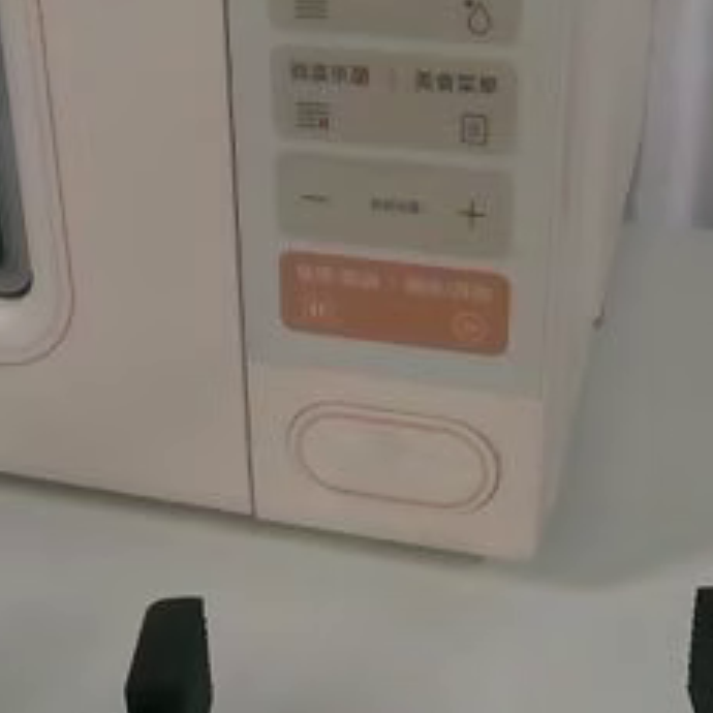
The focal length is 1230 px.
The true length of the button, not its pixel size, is 5.7 centimetres.
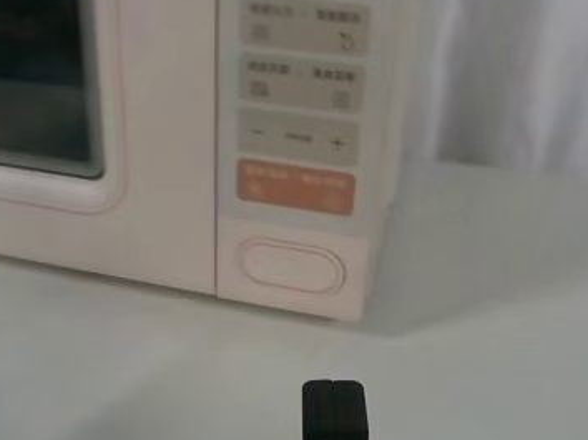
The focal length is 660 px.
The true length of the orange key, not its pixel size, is 5.8 centimetres.
